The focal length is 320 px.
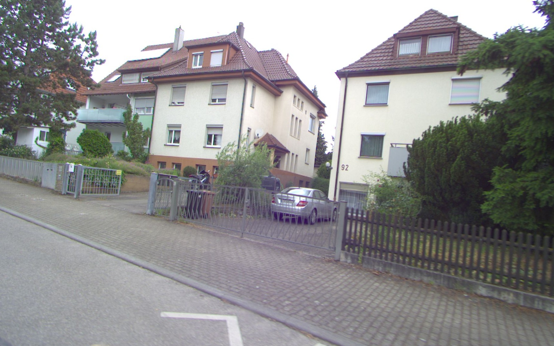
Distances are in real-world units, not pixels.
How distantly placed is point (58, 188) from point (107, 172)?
82.3 inches

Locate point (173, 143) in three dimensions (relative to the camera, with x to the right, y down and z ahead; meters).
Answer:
(-7.78, -2.11, 23.76)

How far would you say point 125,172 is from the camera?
15.6 meters

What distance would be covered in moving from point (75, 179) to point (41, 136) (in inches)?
415

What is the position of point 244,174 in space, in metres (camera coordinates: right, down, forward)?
(-1.26, 0.07, 12.18)

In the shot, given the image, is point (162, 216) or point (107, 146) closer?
point (162, 216)

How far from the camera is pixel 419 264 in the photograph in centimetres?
614

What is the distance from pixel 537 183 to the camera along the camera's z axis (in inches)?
254

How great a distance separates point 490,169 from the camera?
8.49 metres

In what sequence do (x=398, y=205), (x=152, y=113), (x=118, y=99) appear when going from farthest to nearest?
(x=118, y=99), (x=152, y=113), (x=398, y=205)

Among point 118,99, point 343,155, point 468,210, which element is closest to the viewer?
point 468,210

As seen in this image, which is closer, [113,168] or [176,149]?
[113,168]

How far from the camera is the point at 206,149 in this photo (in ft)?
72.1

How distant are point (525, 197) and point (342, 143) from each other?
11131mm

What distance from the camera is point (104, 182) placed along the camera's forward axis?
43.1 feet

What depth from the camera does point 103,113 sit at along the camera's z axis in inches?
1098

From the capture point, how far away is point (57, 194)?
12.3m

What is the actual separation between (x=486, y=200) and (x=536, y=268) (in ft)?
8.82

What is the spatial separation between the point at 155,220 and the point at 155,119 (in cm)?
1731

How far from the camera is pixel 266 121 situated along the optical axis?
23.4 meters

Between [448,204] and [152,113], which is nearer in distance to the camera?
[448,204]

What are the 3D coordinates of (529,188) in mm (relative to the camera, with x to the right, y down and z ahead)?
(5179, 305, 6552)

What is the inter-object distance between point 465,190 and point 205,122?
1736 cm
